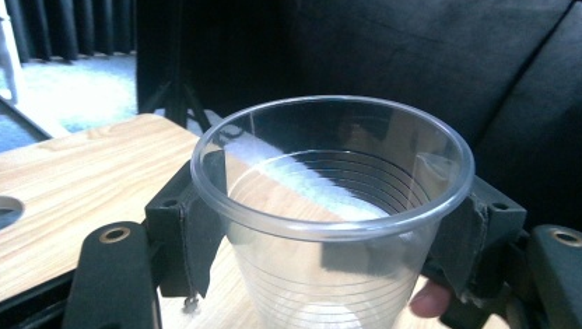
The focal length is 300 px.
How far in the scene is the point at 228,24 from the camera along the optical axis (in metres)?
1.34

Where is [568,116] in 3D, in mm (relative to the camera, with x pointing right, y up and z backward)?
(729, 125, -791)

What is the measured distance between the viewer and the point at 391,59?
100.7cm

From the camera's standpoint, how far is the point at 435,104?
0.97 meters

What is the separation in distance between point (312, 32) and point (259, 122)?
1119 millimetres

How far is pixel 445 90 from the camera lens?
37.23 inches

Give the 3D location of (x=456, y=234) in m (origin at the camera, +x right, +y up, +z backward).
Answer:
(0.044, -0.019, -0.081)

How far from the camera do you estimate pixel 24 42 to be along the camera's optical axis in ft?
5.57

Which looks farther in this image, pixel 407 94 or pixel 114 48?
pixel 114 48

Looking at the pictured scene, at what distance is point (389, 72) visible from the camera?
1022 millimetres

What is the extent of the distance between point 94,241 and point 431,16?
1.07 meters

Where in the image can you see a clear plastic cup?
(330, 170)

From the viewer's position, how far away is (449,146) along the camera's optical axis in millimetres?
84

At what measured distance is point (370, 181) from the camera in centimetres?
13.7

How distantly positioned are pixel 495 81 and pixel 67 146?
1.01 meters

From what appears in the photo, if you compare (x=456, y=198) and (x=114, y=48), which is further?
(x=114, y=48)

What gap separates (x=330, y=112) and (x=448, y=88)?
0.96 metres
